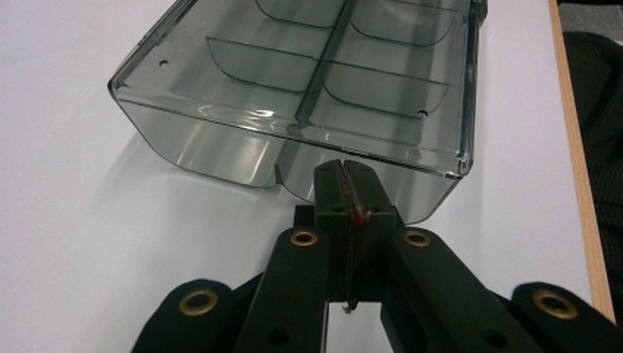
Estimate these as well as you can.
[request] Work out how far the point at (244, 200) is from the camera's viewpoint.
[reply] Measured from the camera, the point at (244, 200) is 141mm away.
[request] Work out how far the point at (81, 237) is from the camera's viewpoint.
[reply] Measured from the camera, the point at (81, 237) is 133mm away.
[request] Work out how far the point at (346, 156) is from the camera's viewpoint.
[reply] Measured from the camera, the point at (346, 156) is 92mm away.
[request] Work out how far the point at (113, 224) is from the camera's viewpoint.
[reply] Measured from the camera, the point at (113, 224) is 136mm away.
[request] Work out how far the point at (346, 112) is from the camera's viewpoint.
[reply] Measured from the camera, the point at (346, 112) is 163mm away.
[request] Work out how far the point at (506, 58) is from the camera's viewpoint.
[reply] Measured from the camera, the point at (506, 58) is 193mm away.
